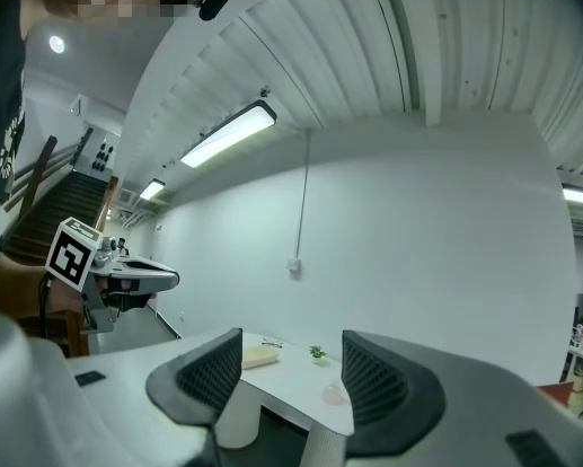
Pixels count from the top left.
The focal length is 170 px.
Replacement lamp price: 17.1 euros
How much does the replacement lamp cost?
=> The replacement lamp costs 17.1 euros.
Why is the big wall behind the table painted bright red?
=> The big wall isn't red; it is white.
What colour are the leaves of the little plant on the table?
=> The leaves are green.
What is the distance between the camera and the surface at (297, 274)?
=> It's 1.26 m away.
When you look at this photo, can you tell me which of the two, the table @ (291, 379) or the spot @ (334, 394), is positioned farther away from the camera that took it?
=> the table
Quick one: depth of the surface at (171, 293)?
=> Its depth is about 2.38 m.
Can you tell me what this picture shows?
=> It shows an indoor room seen past two dark gripper fingers, with a table holding a few small items, a staircase on the left, and someone holding a device with a patterned marker cube.
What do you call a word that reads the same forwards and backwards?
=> A palindrome
Which has more distance from the camera: the surface at (289, 194) or the surface at (307, 324)?
=> It would be the surface at (289, 194).
